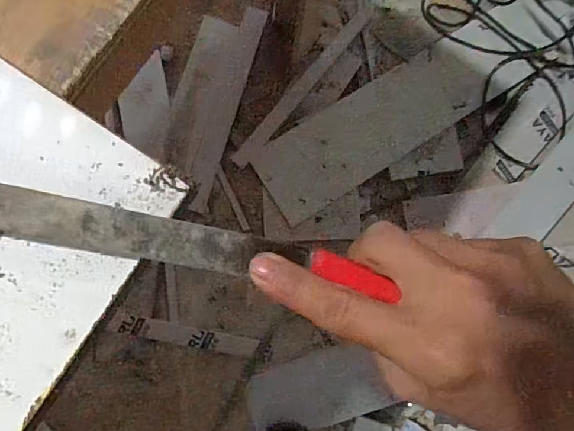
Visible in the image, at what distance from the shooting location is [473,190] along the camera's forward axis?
981 mm

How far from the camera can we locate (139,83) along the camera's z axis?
985mm

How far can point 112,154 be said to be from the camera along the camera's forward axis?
0.218 m

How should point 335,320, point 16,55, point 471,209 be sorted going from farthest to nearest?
point 471,209, point 16,55, point 335,320

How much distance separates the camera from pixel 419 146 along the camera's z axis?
102.8 centimetres

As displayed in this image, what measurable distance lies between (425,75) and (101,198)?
966 millimetres

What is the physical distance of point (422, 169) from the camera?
3.348 feet

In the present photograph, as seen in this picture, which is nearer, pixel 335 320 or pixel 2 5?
pixel 335 320

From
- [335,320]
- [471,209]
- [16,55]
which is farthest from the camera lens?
[471,209]

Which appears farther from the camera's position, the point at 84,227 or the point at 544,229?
the point at 544,229

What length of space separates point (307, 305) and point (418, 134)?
3.003ft

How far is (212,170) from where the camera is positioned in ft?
3.322

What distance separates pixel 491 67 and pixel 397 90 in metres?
0.231

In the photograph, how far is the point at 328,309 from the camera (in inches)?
7.53

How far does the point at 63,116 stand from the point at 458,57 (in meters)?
1.026

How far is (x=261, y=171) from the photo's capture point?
3.315 ft

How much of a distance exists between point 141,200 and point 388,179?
862mm

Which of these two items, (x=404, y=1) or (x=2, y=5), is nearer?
(x=2, y=5)

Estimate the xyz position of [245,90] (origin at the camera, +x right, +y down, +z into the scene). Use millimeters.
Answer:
(-93, -284, 1022)

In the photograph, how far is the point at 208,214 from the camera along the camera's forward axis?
101.4 centimetres

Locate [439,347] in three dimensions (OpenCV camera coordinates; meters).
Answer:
(0.057, 0.049, 0.167)

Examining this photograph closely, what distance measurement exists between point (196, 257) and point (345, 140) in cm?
86.7

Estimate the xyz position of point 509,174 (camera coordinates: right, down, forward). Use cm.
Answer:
(49.9, -9.1, 100.9)
